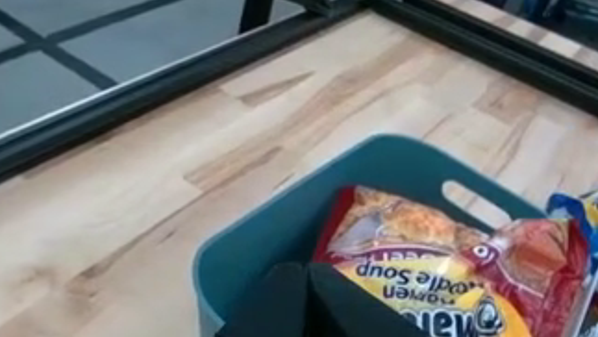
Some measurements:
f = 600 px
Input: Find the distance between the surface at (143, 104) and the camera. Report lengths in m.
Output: 0.484 metres
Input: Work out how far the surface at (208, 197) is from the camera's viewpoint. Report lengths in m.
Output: 0.434 metres
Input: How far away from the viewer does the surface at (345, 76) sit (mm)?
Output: 614 millimetres
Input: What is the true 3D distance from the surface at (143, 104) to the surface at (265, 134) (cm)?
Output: 10.4 centimetres
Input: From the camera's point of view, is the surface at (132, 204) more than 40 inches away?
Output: no
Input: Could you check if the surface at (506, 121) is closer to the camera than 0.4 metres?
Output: no
